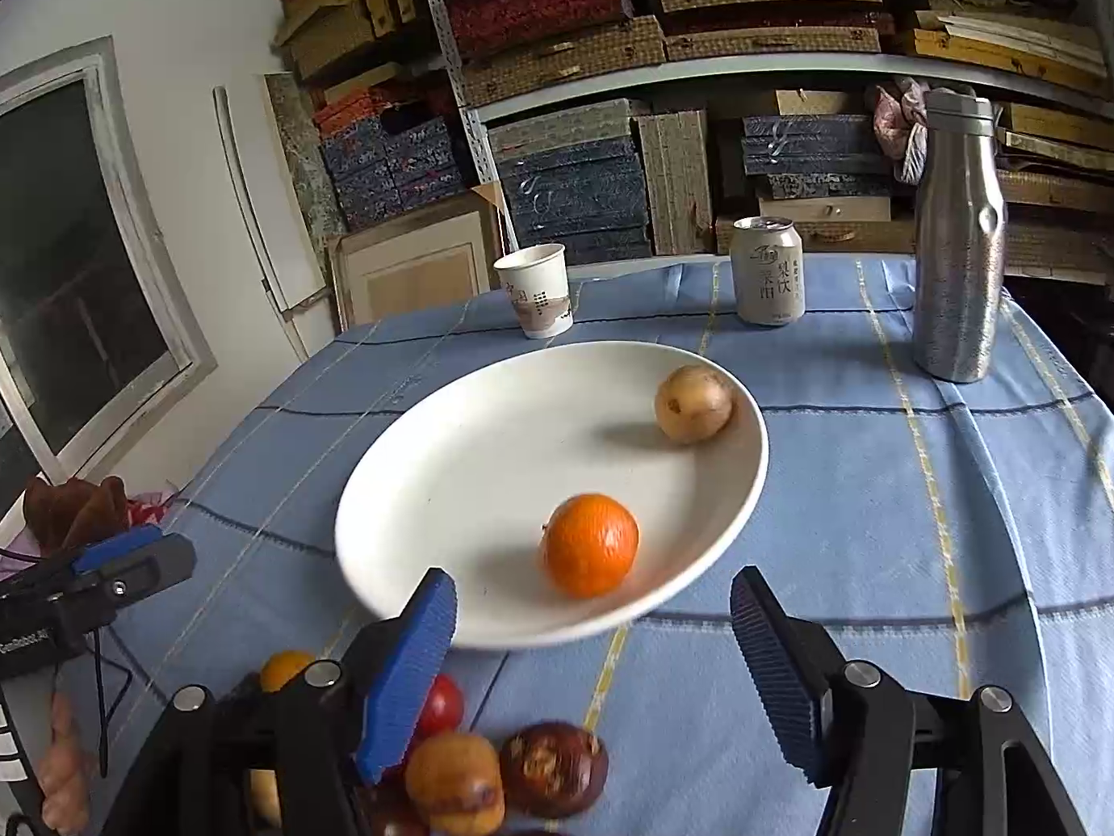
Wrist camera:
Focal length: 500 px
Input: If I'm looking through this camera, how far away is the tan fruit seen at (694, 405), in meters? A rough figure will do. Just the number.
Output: 0.28
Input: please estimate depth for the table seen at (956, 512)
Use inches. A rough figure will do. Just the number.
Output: 8
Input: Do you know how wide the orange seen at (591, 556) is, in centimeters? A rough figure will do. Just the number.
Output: 4
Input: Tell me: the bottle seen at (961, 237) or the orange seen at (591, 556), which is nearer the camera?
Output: orange
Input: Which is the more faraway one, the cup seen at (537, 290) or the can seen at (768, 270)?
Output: cup
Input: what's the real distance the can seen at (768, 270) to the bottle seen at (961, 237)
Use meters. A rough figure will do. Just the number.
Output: 0.17
